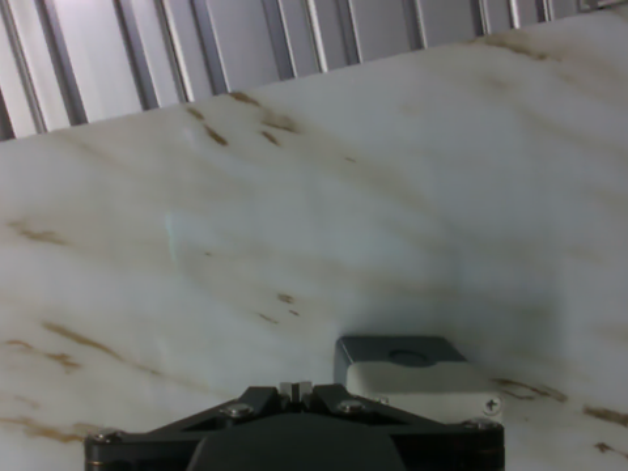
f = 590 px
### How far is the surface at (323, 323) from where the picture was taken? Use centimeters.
37.1 centimeters

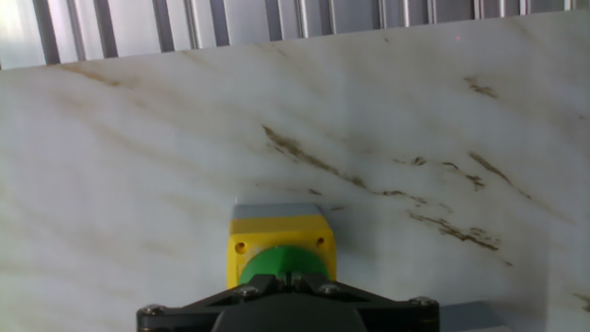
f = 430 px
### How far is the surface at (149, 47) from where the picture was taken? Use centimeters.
31.0 centimeters

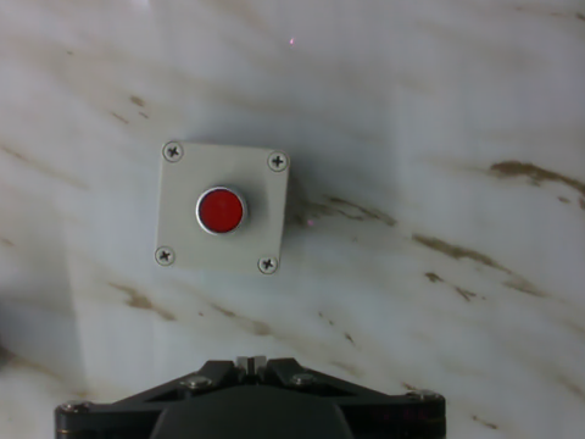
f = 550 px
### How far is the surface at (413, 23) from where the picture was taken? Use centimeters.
39.2 centimeters

